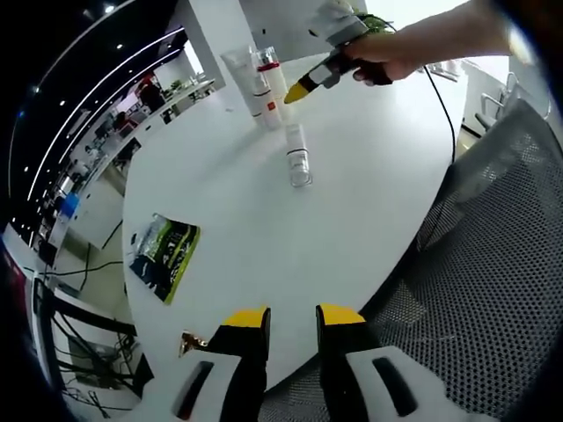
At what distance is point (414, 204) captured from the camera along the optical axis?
17.9 cm

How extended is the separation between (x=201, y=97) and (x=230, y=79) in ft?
8.303

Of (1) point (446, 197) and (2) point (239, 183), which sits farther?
(2) point (239, 183)

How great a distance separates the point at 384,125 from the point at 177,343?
0.455 metres

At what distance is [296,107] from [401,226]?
0.355m

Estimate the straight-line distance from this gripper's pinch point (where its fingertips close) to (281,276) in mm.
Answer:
52

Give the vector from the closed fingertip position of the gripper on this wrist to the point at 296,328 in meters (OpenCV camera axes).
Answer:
(0.007, 0.044, 0.022)

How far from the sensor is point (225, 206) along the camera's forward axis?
0.815 feet

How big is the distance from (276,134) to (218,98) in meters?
0.613

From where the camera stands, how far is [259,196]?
9.51 inches

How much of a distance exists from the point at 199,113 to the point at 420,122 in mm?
771

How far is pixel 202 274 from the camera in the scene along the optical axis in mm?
198

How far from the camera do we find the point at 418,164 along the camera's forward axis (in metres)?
0.207

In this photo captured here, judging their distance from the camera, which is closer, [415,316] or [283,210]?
[415,316]

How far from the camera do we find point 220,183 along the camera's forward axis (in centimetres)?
28.2

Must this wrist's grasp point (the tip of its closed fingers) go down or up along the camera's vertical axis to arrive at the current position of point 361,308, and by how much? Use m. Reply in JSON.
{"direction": "down", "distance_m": 0.025}

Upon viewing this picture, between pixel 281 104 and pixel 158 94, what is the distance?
4385 mm

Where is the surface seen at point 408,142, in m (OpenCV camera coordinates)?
(0.190, -0.127, 0.235)

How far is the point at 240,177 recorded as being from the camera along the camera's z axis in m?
0.275

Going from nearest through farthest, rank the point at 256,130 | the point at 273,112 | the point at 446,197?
the point at 446,197 → the point at 273,112 → the point at 256,130

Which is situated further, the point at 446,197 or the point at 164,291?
the point at 164,291

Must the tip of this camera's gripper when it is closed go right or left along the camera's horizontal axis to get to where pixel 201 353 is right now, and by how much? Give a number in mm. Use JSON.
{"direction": "left", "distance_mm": 34}

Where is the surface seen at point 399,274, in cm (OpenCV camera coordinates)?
(10.2, 4.9, 14.7)

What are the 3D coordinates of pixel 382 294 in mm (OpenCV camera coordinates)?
(82, 65, 142)

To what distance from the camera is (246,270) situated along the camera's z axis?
0.189 metres

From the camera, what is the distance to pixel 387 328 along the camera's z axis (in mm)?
125

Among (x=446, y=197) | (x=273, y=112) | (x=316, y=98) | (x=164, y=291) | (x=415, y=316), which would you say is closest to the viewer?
(x=415, y=316)
